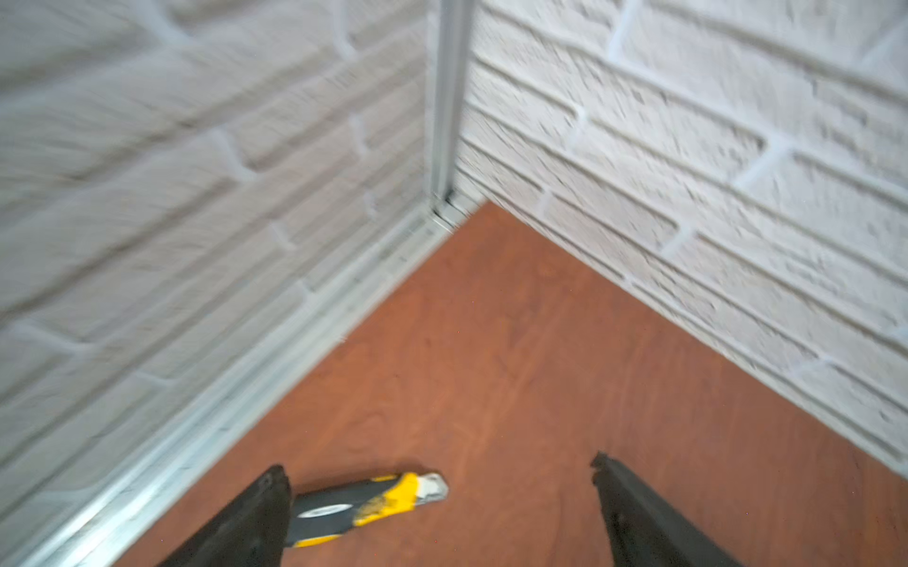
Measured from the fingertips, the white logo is 0.228 meters away.
